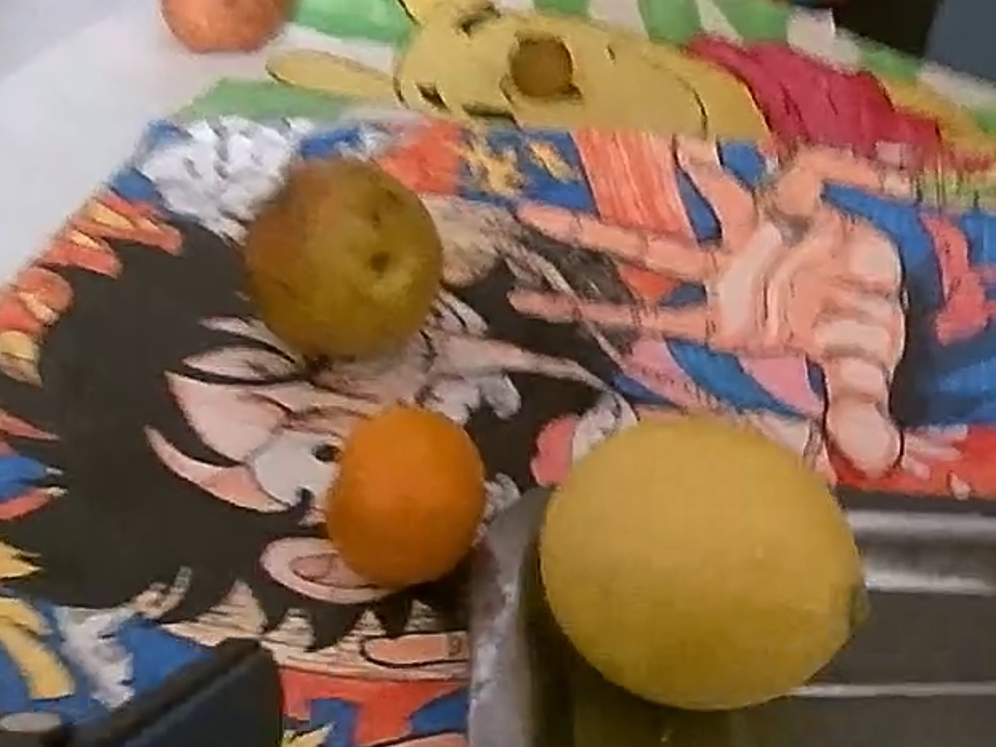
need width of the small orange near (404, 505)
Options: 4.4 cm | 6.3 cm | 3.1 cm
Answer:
3.1 cm
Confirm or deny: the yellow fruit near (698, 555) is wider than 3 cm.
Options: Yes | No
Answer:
Yes
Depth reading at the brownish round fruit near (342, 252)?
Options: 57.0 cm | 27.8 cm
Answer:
27.8 cm
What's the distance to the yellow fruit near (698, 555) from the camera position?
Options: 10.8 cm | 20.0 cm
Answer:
20.0 cm
